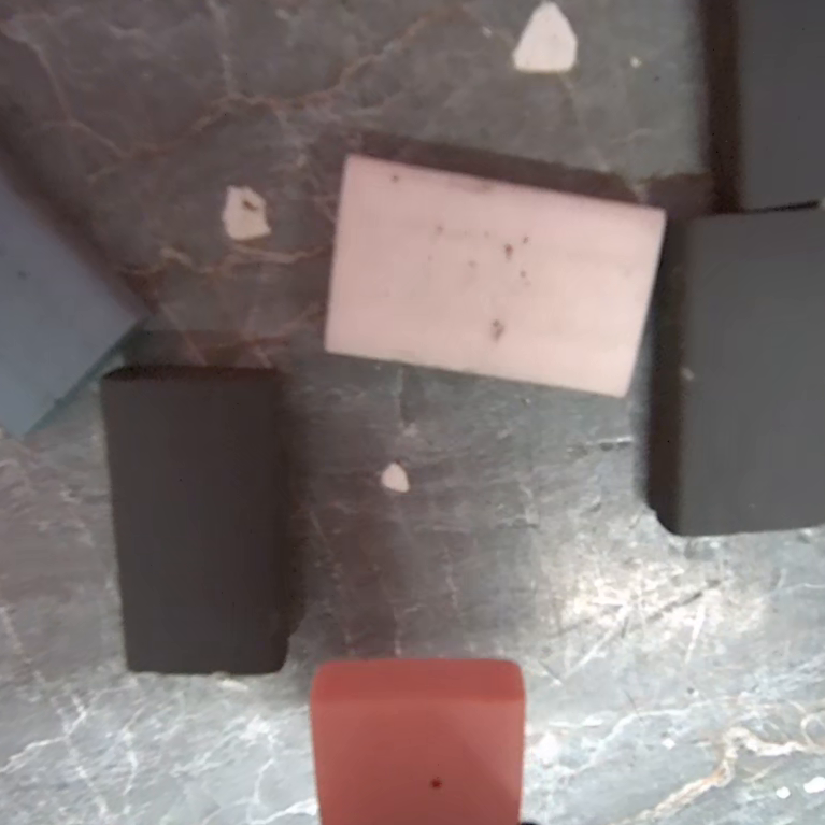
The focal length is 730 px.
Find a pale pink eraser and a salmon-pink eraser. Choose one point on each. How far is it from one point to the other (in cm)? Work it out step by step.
Pale pink eraser: at (488, 279), depth ≈ 10.0 cm
Salmon-pink eraser: at (417, 726), depth ≈ 8.6 cm
Gap in the image plane ≈ 5.4 cm
Depth gap = 10.0 - 8.6 = 1.4 cm
Straight-line distance = √(gap in the image plane² + depth gap²) = √(5.4² + 1.4²) = 5.6 cm
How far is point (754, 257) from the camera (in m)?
0.100
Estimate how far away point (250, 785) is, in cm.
13.1
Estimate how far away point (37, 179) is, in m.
0.104
